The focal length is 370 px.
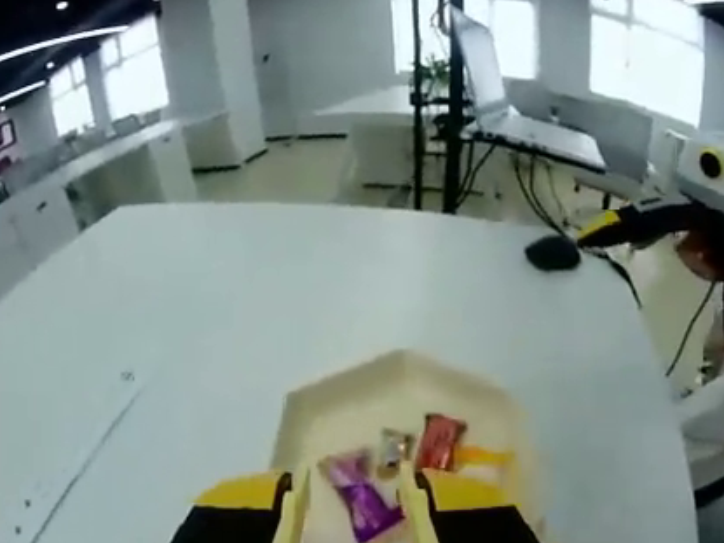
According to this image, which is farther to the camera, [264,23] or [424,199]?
[264,23]

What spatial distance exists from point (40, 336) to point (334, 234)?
0.528m

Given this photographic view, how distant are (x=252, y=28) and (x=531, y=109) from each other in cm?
356.1

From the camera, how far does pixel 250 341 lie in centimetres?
39.7

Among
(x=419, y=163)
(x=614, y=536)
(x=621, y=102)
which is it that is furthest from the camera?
(x=621, y=102)

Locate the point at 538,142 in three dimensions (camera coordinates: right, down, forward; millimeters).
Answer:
(322, -245, 597)

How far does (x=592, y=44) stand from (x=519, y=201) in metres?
2.589

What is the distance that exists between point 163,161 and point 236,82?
1715mm

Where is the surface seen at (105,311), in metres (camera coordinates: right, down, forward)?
(-0.392, 0.051, 0.465)

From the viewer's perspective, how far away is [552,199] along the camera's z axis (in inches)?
101.57

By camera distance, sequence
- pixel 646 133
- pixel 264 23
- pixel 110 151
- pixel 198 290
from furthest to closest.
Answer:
pixel 264 23 > pixel 110 151 > pixel 646 133 > pixel 198 290

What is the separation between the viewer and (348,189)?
2.979 metres

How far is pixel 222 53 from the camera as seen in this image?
3.308 meters

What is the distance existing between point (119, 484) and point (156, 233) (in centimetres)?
57.5

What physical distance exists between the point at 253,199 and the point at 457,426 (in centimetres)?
295.0

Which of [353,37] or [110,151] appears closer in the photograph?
[110,151]

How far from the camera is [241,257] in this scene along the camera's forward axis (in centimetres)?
56.5

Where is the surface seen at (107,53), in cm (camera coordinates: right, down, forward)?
(-361.7, -333.4, 371.7)

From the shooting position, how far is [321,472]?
24.6cm

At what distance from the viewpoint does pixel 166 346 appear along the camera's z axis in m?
0.396

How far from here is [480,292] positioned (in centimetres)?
45.4

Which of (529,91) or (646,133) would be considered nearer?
(646,133)

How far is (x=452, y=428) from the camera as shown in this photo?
0.885 feet
